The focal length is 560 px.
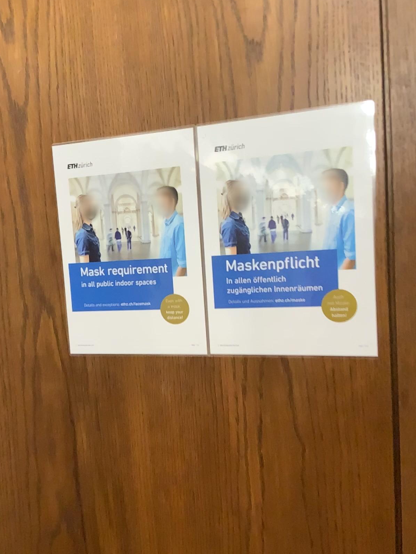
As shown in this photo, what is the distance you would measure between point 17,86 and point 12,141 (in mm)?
76

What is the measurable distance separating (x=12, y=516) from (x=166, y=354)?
0.39 metres

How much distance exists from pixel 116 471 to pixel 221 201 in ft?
1.38

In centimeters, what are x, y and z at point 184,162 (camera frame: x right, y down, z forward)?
(-3, -15, 72)

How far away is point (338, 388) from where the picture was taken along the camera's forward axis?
69cm

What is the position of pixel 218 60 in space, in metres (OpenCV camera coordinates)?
(0.01, -0.27, 0.70)

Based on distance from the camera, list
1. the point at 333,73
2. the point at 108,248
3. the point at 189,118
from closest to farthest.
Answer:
1. the point at 333,73
2. the point at 189,118
3. the point at 108,248

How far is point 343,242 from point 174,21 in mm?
350

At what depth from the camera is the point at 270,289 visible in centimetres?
70

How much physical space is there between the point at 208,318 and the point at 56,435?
0.30 meters

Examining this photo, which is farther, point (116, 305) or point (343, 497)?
point (116, 305)

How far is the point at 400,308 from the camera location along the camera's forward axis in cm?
67

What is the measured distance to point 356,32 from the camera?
65cm

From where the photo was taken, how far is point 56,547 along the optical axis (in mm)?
845

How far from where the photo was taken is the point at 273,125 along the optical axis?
68 centimetres

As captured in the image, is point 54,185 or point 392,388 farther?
point 54,185

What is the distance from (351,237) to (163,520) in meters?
0.47

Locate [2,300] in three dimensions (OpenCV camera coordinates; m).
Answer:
(-0.31, 0.03, 0.83)

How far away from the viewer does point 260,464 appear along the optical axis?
0.72 metres

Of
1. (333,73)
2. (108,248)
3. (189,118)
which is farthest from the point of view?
(108,248)

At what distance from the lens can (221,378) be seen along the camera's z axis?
733 mm

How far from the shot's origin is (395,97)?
0.64 meters
